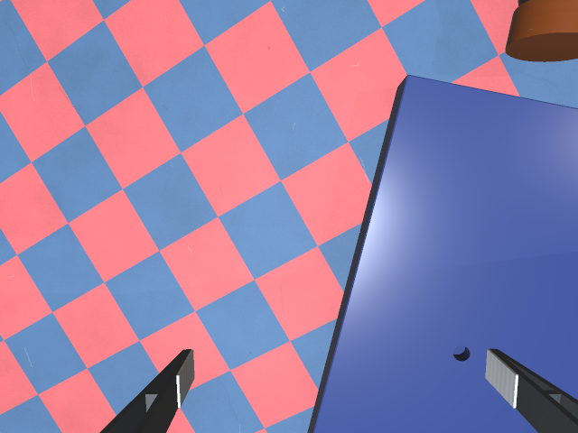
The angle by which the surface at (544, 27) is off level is 40°.
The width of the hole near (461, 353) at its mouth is 0.3 inches.
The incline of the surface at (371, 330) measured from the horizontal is 0°.
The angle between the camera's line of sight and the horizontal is 80°.
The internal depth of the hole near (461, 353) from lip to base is 0.2 inches.
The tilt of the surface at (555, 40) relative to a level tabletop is 90°.
